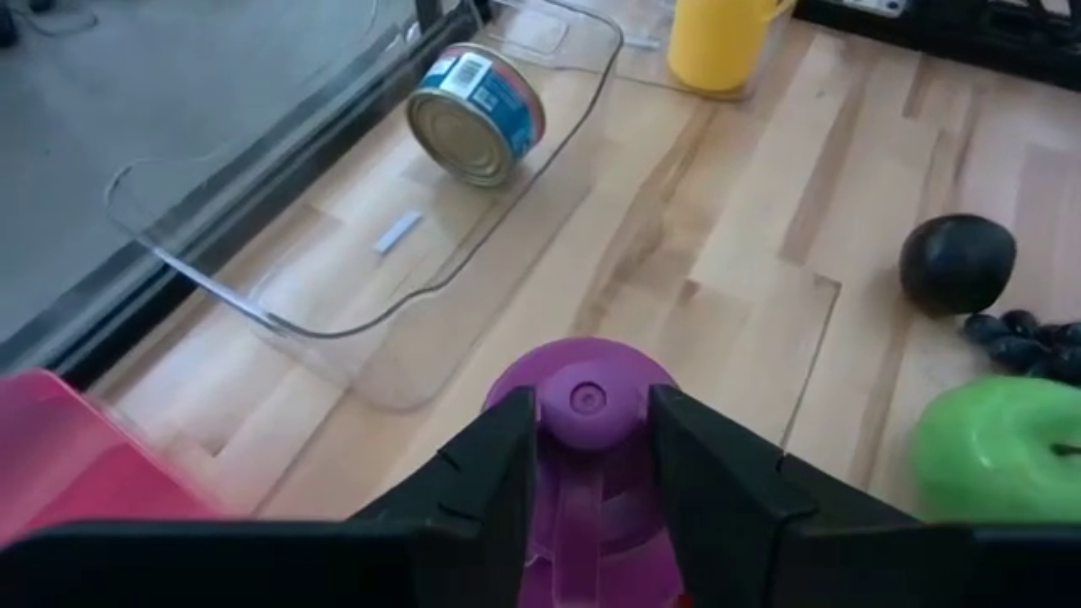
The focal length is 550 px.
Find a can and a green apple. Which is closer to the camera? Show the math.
Can: pixel (475, 110), depth ≈ 32.3 cm
Green apple: pixel (997, 438), depth ≈ 22.6 cm
Comparison: 22.6 < 32.3
Answer: green apple
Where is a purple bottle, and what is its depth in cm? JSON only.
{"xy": [598, 558], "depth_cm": 10.1}
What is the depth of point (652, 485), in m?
0.109
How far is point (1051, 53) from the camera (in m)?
0.430
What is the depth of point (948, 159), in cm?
39.9
